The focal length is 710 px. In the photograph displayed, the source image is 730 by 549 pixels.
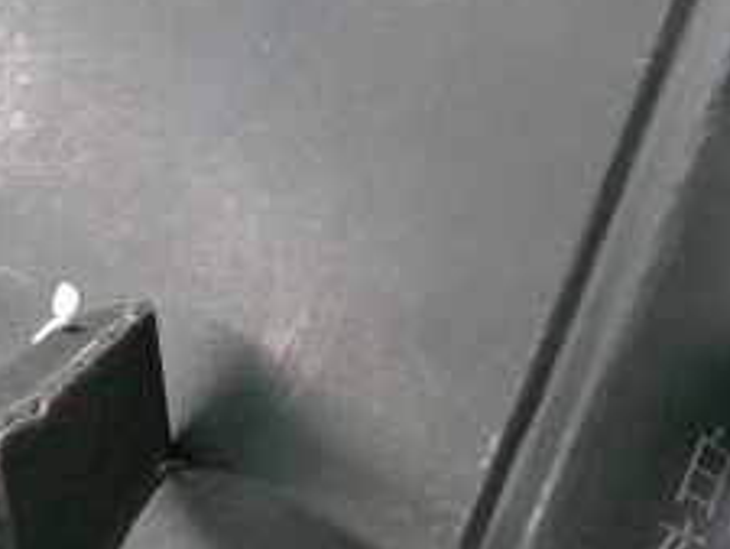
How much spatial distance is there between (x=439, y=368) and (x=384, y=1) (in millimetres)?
46

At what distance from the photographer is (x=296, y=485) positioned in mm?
79

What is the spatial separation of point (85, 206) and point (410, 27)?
0.171 feet

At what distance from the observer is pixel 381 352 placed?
3.07 inches

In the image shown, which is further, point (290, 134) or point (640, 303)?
point (290, 134)

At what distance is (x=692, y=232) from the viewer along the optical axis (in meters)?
0.07

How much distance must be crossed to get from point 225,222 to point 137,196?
0.02 meters

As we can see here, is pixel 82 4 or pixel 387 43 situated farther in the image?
pixel 82 4

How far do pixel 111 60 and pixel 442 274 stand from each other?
62 mm

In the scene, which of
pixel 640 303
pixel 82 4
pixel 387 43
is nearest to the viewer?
pixel 640 303

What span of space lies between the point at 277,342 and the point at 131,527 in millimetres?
27

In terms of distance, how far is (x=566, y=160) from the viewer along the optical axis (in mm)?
74

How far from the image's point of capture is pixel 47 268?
0.10 metres

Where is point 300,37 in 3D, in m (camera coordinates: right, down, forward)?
(-0.008, -0.031, 0.094)

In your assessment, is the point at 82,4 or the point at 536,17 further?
the point at 82,4

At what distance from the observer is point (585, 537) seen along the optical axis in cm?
6.7

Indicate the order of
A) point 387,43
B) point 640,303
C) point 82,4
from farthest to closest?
point 82,4 > point 387,43 > point 640,303

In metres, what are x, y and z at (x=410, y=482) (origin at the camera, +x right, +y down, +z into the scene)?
(0.005, 0.022, 0.073)

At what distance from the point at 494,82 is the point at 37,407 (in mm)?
58

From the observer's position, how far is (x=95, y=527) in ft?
0.25

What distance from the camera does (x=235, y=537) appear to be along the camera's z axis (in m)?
0.08

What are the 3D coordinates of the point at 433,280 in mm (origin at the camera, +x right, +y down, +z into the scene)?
(8, 1, 77)

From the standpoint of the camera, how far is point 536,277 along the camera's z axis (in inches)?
2.83
